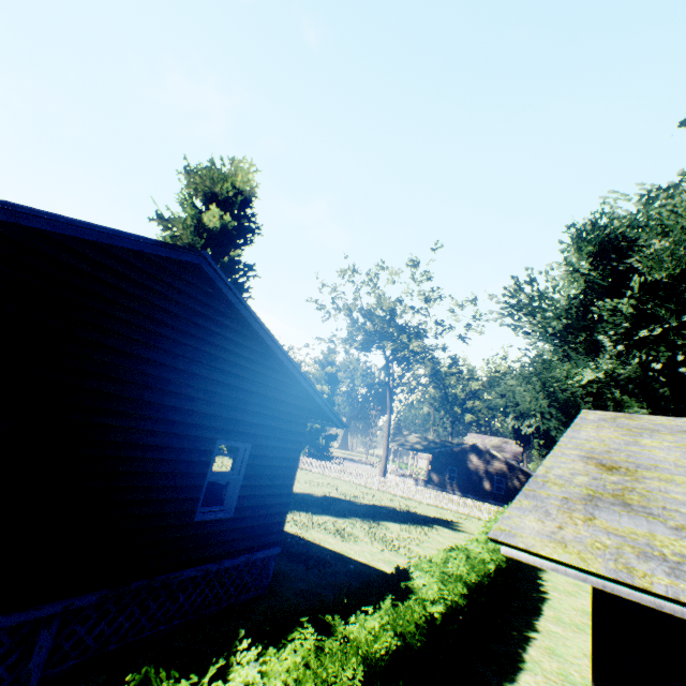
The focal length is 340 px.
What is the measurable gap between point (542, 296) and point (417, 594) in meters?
18.7

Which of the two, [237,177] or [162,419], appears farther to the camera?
[237,177]

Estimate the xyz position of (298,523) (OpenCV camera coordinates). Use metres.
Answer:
(-2.04, 8.28, 15.72)

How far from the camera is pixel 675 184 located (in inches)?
571

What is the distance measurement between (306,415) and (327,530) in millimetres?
8878

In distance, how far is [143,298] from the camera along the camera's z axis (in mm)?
5789

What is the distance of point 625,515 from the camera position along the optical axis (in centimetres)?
318

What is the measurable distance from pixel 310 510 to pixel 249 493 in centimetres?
1236

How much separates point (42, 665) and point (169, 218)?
861 inches

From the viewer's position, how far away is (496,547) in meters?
10.8

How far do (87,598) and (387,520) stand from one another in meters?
18.2

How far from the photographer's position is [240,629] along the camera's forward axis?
12.3 ft

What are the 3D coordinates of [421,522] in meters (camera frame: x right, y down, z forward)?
(5.12, 11.66, 22.28)

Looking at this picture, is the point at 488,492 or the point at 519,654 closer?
the point at 519,654

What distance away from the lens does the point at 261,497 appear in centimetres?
840

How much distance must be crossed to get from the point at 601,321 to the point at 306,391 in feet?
62.8

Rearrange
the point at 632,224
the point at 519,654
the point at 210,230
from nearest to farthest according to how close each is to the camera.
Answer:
1. the point at 519,654
2. the point at 632,224
3. the point at 210,230

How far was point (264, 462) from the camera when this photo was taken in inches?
333

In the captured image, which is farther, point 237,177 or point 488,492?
point 488,492

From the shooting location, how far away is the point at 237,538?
7797 mm

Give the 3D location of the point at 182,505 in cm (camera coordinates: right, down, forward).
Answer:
(-307, 311, 657)

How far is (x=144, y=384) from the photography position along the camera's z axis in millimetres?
5859

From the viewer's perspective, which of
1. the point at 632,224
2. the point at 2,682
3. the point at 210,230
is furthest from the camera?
the point at 210,230
